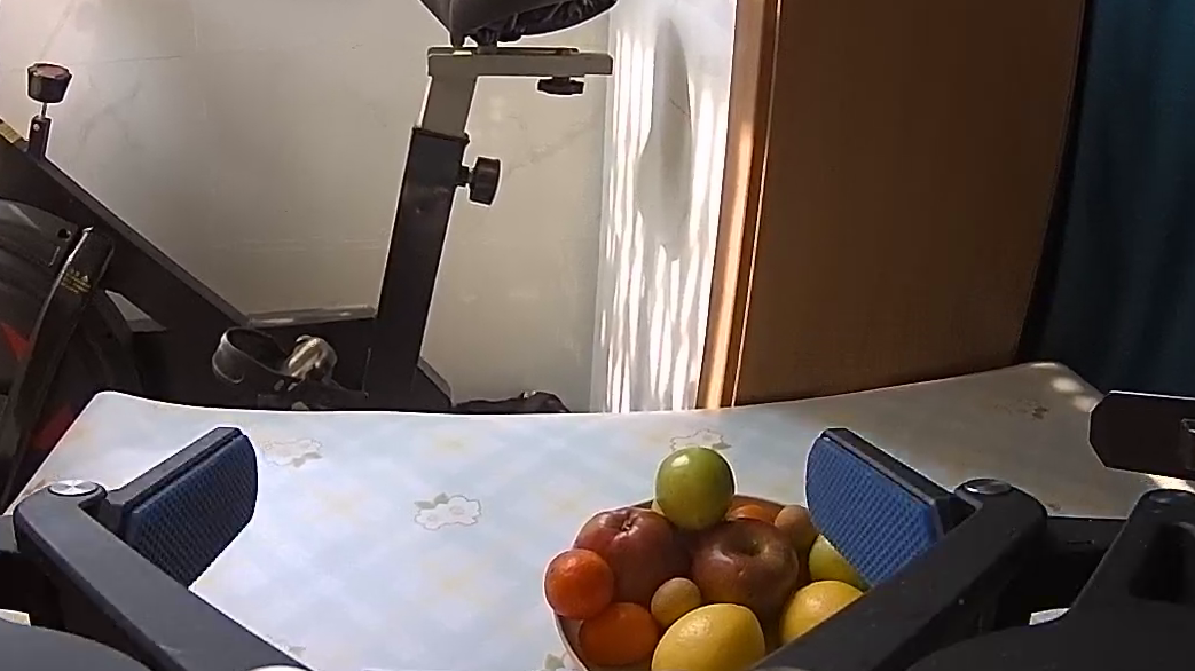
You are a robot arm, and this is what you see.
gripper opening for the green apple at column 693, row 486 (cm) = 4
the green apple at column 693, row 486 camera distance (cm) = 45
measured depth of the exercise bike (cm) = 91
